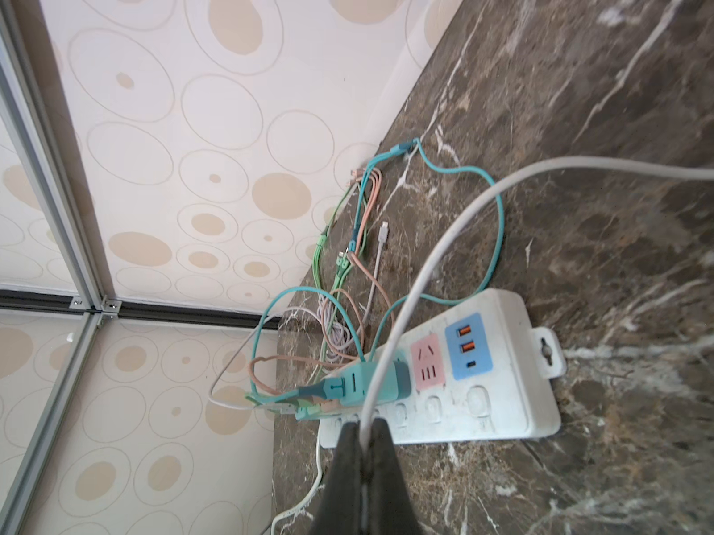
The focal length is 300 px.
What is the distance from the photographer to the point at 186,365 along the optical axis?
761 millimetres

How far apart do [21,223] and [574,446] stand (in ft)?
2.626

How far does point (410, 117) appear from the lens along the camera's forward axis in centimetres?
36.4

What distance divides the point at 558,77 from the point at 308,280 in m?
0.533

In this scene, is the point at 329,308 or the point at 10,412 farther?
the point at 10,412

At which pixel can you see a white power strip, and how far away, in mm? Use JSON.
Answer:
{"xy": [472, 384], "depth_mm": 185}

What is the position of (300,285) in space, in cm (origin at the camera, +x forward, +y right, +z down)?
(70.8, -13.0, 3.9)

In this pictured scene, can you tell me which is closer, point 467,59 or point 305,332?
point 467,59

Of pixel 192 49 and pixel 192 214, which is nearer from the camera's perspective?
pixel 192 49

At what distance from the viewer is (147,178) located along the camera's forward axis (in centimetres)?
49.2

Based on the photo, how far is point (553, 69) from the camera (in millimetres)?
199

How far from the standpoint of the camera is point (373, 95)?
421 mm

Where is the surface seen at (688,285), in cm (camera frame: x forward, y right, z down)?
(12.5, 14.4, 0.7)

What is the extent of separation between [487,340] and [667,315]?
0.081 meters

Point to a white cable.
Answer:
(437, 256)

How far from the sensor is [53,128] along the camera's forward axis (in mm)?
415

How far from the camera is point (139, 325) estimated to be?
76.2cm

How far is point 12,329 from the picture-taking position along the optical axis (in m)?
0.657

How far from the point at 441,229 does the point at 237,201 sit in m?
0.410
